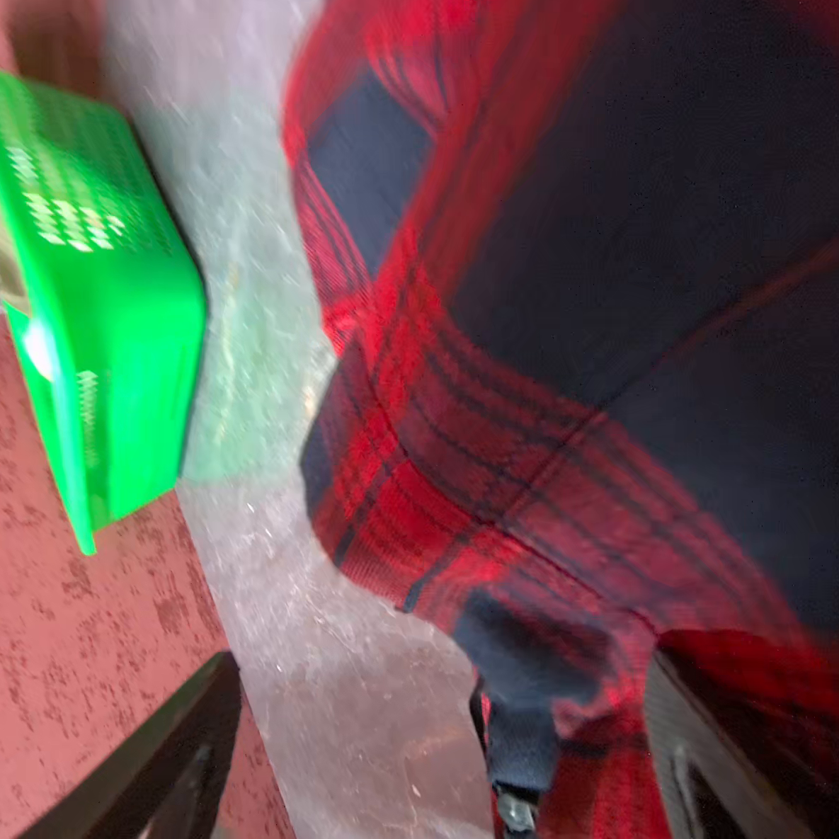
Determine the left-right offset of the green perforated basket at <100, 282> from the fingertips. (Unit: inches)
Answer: 7.6 in to the left
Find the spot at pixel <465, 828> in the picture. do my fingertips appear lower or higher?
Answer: higher
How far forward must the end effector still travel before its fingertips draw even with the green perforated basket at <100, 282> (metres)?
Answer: 0.217 m
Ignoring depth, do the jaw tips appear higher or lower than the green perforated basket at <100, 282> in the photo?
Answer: lower
